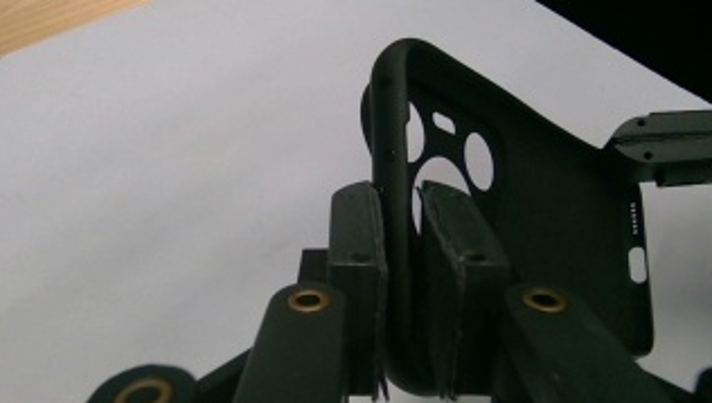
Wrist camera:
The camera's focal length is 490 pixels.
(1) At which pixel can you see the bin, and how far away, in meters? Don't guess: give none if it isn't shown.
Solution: none
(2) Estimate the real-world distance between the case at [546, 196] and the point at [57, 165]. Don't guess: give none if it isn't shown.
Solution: roughly 0.254 m
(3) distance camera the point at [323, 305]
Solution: roughly 0.071 m
